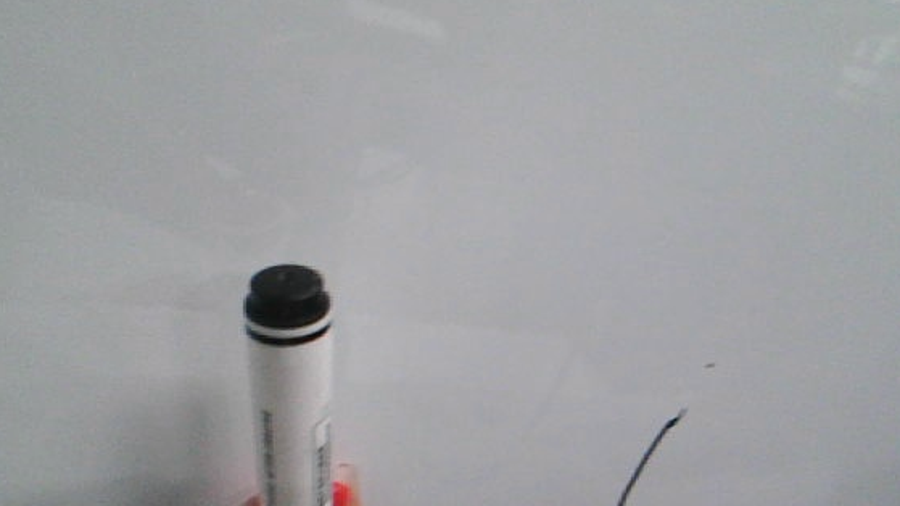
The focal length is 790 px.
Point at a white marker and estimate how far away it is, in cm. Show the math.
Pixel: (287, 300)
Edges: (255, 422), (329, 416)
Size in pixels = sqrt((329 - 255)**2 + (422 - 416)**2) = 74 px
True size ~ 1.4 cm
Distance = focal length * true size / size in pixels = 790 * 1.4 / 74 = 14.9 cm
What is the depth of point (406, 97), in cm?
15.1
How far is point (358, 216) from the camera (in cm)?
16.1
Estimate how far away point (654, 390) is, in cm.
23.3
